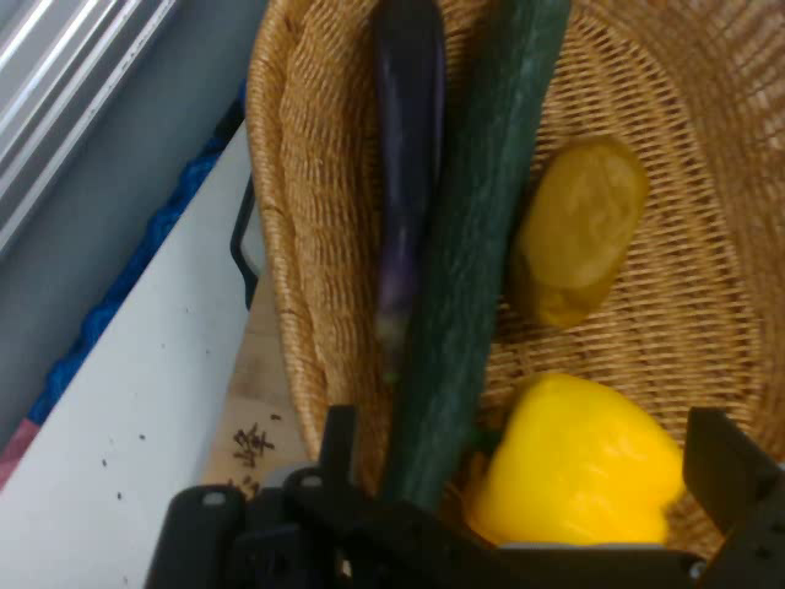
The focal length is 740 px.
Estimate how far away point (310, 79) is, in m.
0.376
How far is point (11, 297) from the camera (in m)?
0.591
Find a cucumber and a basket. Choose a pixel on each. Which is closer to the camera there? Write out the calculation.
Cucumber: at (488, 152), depth: about 33.2 cm
Basket: at (680, 79), depth: about 38.3 cm
Compare the depths: 33.2 < 38.3
Closer to the camera: cucumber
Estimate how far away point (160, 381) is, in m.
0.396
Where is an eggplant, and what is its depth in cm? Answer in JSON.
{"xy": [410, 66], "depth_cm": 35.7}
